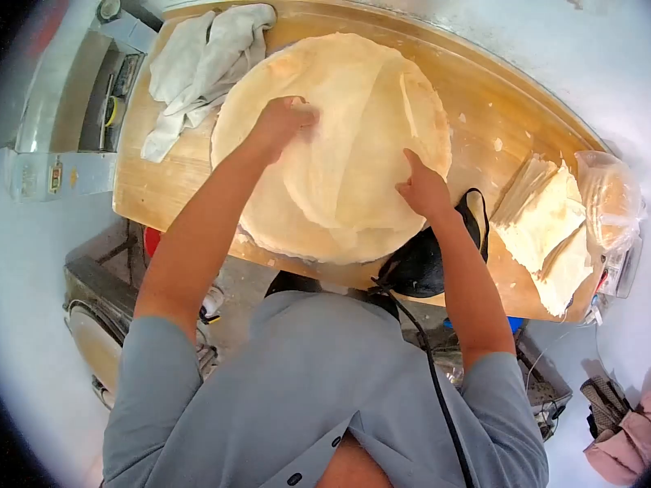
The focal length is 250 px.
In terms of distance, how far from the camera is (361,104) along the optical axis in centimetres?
46.2

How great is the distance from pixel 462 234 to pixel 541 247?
0.358 metres

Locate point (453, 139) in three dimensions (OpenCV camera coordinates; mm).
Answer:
(322, -265, 536)

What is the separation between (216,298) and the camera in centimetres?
134.8

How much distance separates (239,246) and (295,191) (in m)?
0.318

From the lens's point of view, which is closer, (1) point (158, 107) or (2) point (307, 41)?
(2) point (307, 41)

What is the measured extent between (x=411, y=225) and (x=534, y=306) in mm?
629

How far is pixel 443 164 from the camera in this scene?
0.467 meters

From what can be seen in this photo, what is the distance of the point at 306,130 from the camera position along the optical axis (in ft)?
1.210

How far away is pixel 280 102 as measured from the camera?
0.325 m

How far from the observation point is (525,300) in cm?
63.2

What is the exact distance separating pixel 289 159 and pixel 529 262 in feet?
2.097

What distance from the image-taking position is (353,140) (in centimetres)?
48.9

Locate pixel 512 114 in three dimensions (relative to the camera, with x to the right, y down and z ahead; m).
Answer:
(0.530, -0.370, 0.495)

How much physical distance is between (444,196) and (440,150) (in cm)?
14.6

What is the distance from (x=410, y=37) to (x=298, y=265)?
0.679 meters

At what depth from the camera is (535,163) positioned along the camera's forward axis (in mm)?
490

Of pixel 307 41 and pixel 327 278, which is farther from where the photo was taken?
pixel 327 278

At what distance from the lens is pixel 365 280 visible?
62.7 centimetres

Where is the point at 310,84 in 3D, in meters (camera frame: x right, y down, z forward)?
(-0.038, -0.329, 0.443)
